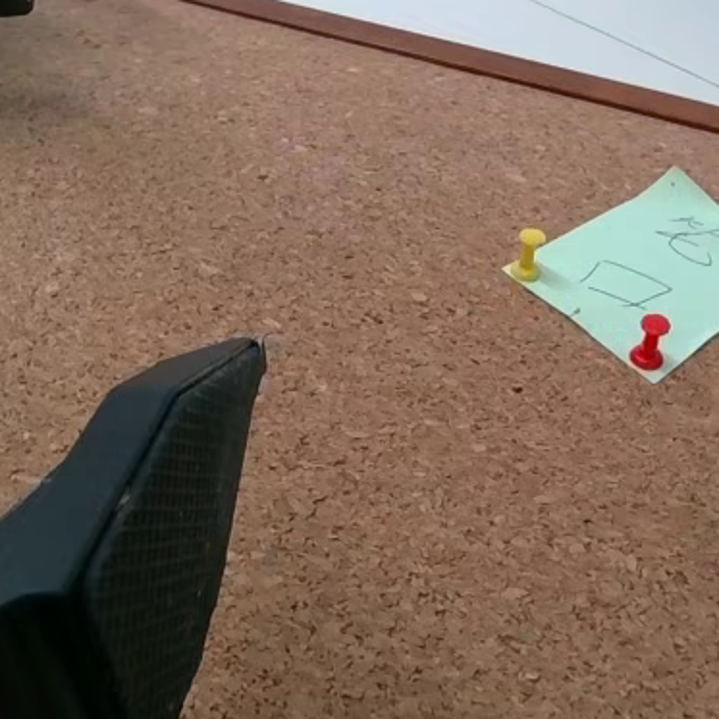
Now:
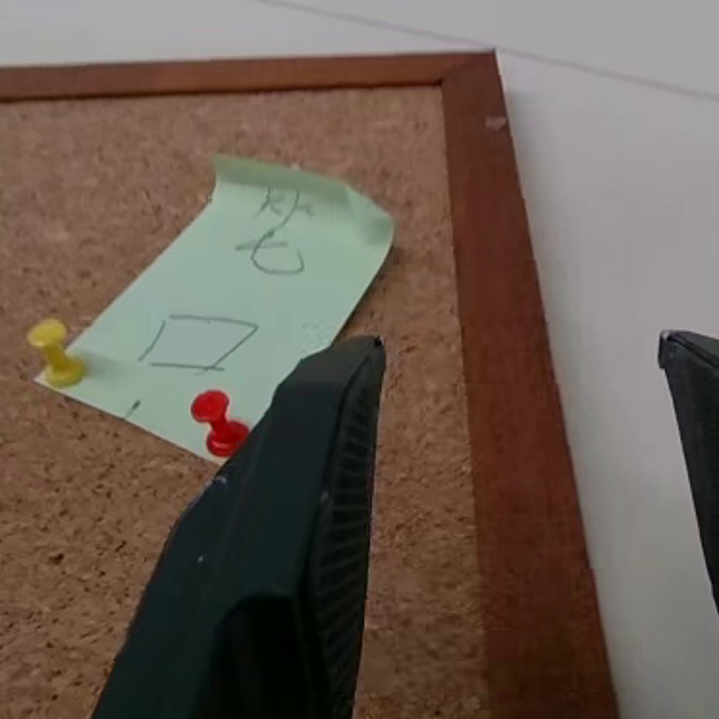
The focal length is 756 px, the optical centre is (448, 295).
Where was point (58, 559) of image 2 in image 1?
[519, 390]
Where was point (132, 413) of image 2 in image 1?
[574, 315]
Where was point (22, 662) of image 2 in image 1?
[495, 443]
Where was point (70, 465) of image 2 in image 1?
[527, 333]
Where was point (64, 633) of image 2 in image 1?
[524, 437]
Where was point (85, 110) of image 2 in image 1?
[535, 96]
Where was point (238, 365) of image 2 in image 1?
[654, 309]
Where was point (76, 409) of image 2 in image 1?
[532, 298]
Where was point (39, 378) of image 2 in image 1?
[505, 269]
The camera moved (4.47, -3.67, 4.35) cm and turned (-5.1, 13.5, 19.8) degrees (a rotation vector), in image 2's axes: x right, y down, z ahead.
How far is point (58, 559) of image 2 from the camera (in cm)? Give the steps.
Match in image 1: (519, 390)
Lens distortion: small
Without the rotation = (519, 390) rotated by (5.1, -13.5, -19.8) degrees = (360, 324)
Shift in x = 360 − 58 = 302 px
Pixels from centre = 360 − 448 = -88 px
Depth = (focal length × move right − pixels from centre × move ahead) ÷ shift = (756 × 4.47 − (-88) × 4.35) ÷ 302 = (3379.32 − (-382.8)) ÷ 302 = 3762.12 ÷ 302 = 12.5 cm
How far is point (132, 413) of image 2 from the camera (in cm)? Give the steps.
Match in image 1: (574, 315)
Lens distortion: small
Without the rotation = (574, 315) rotated by (5.1, -13.5, -19.8) degrees = (386, 236)
Shift in x = 386 − 132 = 254 px
Pixels from centre = 386 − 448 = -62 px
Depth = (focal length × move right − pixels from centre × move ahead) ÷ shift = (756 × 4.47 − (-62) × 4.35) ÷ 254 = (3379.32 − (-269.7)) ÷ 254 = 3649.02 ÷ 254 = 14.4 cm
